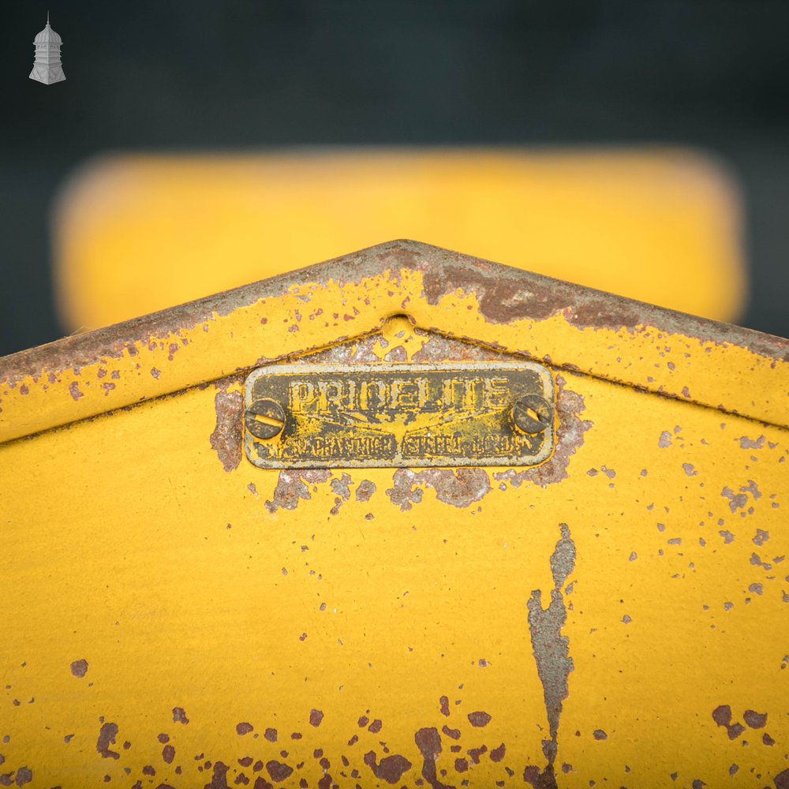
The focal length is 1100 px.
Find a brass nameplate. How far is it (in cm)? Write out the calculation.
Location: (398, 414)
Endpoints: (244, 416), (551, 412)
Apparent size = √((551 - 244)² + (416 - 412)²) = 307 px
Physical size ≈ 5.5 cm
Depth = focal length × physical size / apparent size = 1100 × 5.5 / 307 = 19.7 cm
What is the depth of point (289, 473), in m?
0.197
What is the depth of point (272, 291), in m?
0.195
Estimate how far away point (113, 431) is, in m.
0.198
